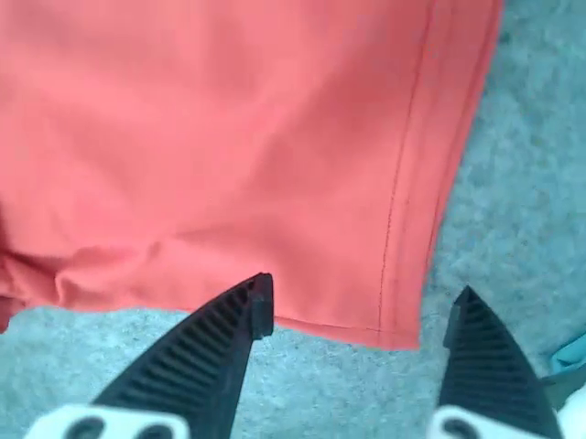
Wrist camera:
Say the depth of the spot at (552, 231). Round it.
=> Its depth is about 7 inches.
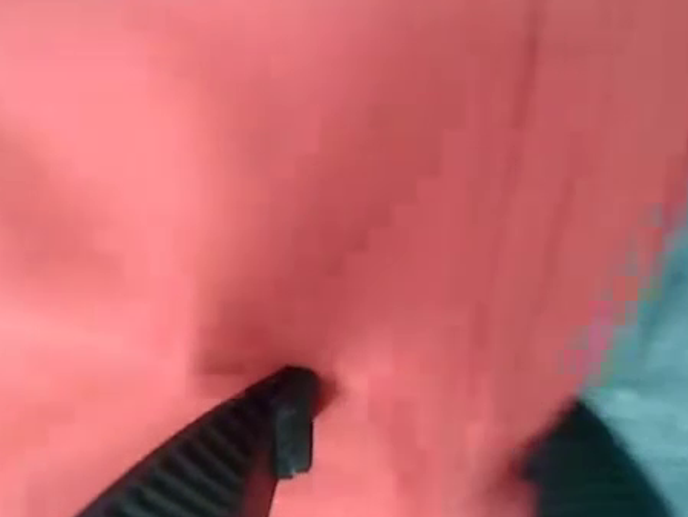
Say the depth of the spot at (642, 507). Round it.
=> Its depth is about 3 inches.
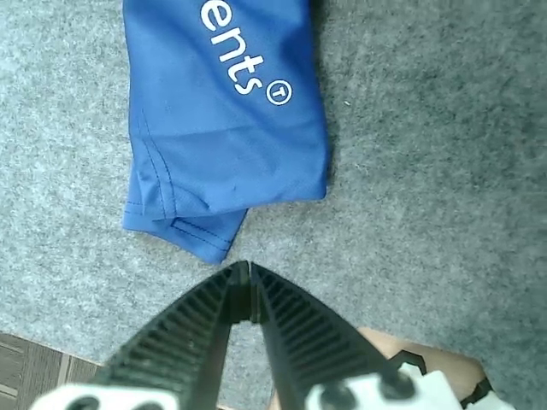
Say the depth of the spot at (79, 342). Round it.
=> Its depth is about 11 inches.
